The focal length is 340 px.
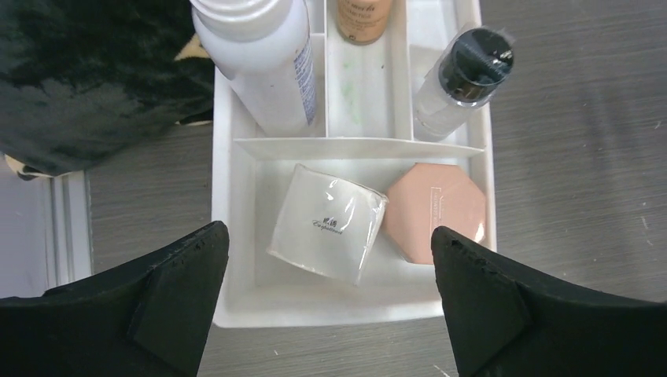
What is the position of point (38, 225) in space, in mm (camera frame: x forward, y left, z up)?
(458, 401, -47)

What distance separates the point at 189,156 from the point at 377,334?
333 millimetres

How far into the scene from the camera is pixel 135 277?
84 mm

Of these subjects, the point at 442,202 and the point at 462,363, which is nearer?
the point at 462,363

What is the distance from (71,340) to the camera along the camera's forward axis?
60 mm

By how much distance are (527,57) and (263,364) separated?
538 millimetres

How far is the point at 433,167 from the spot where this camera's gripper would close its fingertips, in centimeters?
9.7

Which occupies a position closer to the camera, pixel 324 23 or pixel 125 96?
pixel 324 23

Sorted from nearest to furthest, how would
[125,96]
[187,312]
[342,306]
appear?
[187,312], [342,306], [125,96]

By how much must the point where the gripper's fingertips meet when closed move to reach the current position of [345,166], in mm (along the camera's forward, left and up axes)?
(91, -11, 35)

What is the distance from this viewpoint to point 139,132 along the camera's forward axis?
0.38m

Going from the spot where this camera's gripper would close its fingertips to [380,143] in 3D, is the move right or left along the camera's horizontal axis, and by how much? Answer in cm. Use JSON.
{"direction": "right", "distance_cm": 3.0}

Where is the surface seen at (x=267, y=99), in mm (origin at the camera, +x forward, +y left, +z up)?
(169, 32, 46)

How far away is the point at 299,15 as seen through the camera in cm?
13.2

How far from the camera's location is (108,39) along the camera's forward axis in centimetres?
26.9

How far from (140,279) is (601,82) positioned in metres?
0.59

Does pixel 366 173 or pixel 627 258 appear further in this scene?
pixel 627 258

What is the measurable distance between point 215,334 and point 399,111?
0.36m

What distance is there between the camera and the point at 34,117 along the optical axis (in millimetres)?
313

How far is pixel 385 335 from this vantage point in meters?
0.42

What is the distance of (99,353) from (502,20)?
0.56 m

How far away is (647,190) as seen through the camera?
0.45 metres

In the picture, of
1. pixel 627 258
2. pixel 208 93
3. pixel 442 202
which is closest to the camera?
pixel 442 202

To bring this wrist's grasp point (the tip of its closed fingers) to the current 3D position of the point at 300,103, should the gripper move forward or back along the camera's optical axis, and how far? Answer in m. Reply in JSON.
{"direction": "forward", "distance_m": 0.042}

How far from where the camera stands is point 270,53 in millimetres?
131

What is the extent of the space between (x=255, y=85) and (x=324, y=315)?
11.7 cm

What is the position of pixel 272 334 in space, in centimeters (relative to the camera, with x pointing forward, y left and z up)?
(42.3, 7.6, -18.0)
